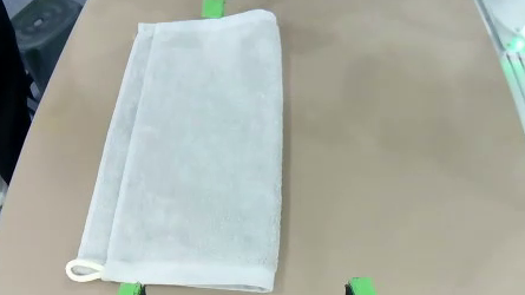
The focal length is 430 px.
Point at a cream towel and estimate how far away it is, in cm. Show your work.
Position in the image: (195, 161)
Endpoints: (105, 141), (283, 152)
Apparent span = √((283 - 105)² + (152 - 141)²) = 178 px
Physical span ≈ 19.1 cm
Distance = focal length · physical span / apparent span = 430 · 19.1 / 178 = 46.1 cm
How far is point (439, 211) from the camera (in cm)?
39.7
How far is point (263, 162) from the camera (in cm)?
42.6
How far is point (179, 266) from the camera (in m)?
0.378
